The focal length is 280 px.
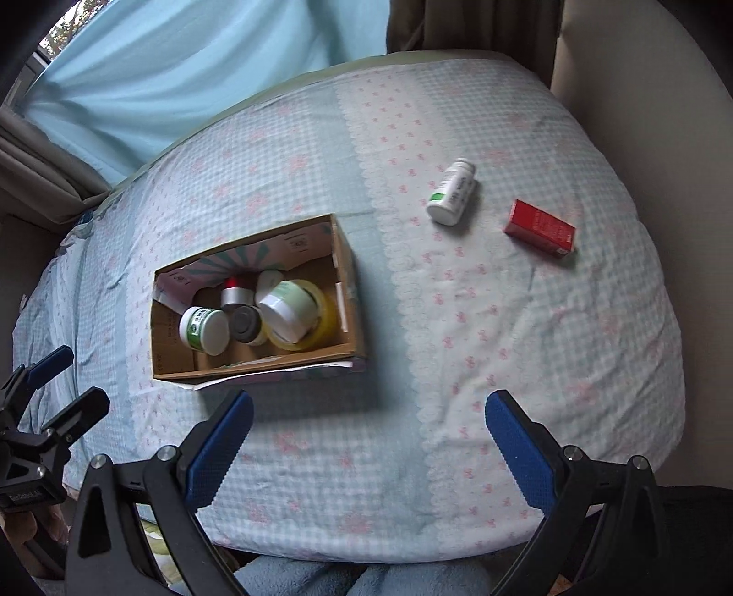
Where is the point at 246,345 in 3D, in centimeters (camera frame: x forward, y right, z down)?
(39.7, -18.2, 4.8)

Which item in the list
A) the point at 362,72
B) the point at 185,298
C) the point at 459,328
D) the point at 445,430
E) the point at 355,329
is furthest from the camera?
the point at 362,72

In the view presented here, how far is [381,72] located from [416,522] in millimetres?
839

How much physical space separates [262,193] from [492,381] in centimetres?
47.4

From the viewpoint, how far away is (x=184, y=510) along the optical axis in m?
0.046

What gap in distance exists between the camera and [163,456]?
6.2 cm

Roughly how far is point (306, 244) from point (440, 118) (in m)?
0.346

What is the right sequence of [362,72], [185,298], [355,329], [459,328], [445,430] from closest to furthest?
1. [355,329]
2. [445,430]
3. [459,328]
4. [185,298]
5. [362,72]

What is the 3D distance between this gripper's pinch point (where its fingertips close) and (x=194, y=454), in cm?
8.3

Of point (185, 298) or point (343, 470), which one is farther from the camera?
point (185, 298)

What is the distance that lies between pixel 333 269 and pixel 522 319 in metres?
0.269

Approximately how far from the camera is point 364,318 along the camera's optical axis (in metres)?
0.378

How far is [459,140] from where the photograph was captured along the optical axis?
39.7 cm

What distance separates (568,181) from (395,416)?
1.532ft

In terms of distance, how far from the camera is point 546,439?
0.070 metres

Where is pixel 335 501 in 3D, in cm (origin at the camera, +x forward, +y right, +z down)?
(32.5, -4.4, 25.8)

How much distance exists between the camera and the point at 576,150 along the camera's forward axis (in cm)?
35.4

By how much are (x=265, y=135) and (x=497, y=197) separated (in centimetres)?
47.4

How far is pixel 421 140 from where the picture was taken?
0.409 meters

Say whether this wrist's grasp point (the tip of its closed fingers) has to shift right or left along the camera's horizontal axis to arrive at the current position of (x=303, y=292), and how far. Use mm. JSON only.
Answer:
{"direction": "left", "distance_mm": 74}

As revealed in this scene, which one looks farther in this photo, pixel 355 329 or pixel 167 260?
pixel 167 260

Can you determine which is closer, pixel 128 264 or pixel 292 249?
pixel 292 249

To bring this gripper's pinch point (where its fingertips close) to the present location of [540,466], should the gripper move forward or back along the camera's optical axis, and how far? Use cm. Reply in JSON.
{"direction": "back", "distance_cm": 6.6}

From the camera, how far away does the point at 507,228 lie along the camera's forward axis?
0.344 metres

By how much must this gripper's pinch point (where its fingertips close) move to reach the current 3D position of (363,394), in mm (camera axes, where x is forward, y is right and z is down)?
(226, -6, 67)

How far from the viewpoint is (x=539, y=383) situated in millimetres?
309

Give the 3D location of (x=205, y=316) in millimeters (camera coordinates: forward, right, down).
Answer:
(350, -229, 3)
